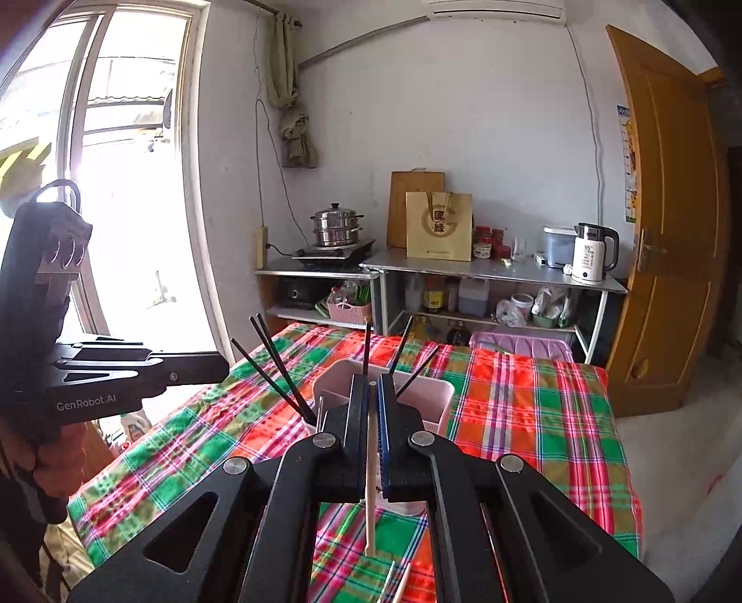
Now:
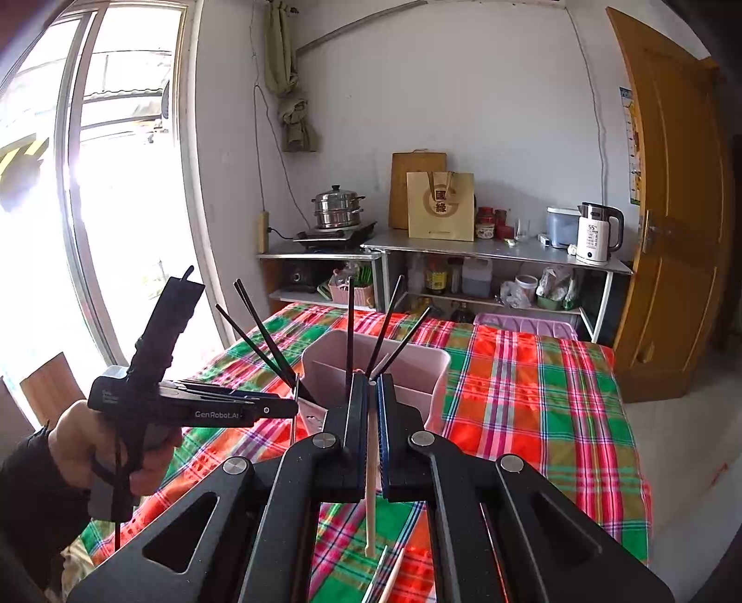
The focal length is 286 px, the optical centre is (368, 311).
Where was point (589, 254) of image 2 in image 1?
[585, 274]
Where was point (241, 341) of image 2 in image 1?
[245, 361]
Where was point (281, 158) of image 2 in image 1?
[281, 173]
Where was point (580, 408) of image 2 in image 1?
[574, 429]
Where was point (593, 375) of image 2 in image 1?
[587, 396]
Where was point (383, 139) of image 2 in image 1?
[383, 156]
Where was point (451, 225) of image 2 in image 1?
[449, 245]
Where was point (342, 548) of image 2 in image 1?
[351, 564]
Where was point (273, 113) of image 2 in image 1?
[275, 128]
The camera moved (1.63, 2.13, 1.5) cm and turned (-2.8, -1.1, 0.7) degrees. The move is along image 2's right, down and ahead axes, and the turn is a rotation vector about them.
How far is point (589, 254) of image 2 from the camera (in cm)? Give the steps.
In image 1: (585, 274)
Lens distortion: too large to triangulate
Estimated depth ≈ 86.0 cm
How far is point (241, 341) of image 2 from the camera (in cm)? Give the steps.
In image 1: (245, 361)
Lens distortion: too large to triangulate
Estimated depth ≈ 59.9 cm
